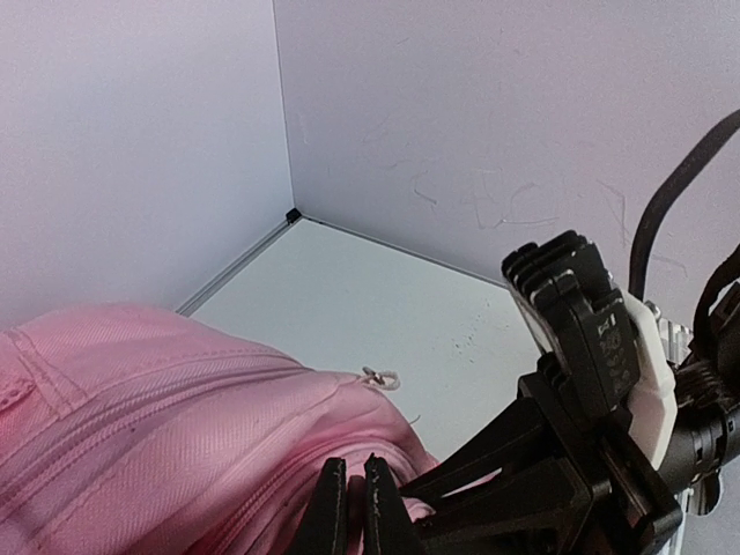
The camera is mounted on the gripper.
Not the pixel distance, the real one: how far is pixel <621, 212> from pixel <142, 80> (centimeters)?
Answer: They're about 71.4 cm apart.
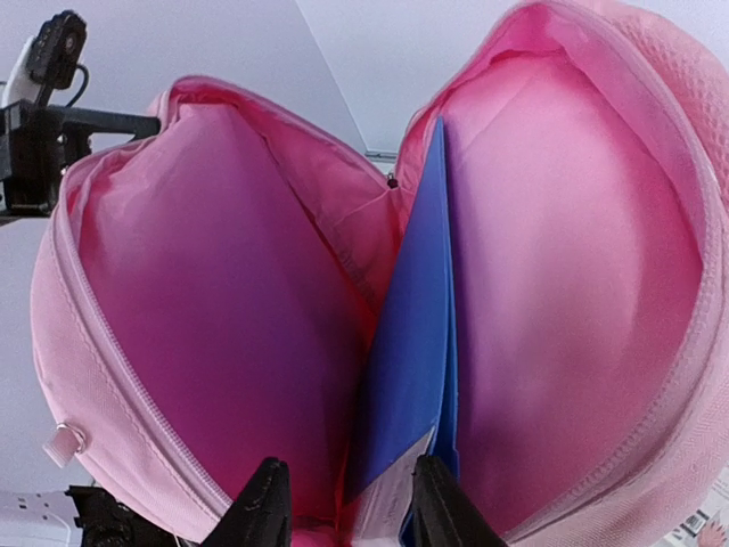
Not the pixel distance, the real one: how far is pixel <391, 97> from pixel <52, 286> (centimeters)?
Answer: They're about 66.2 cm apart.
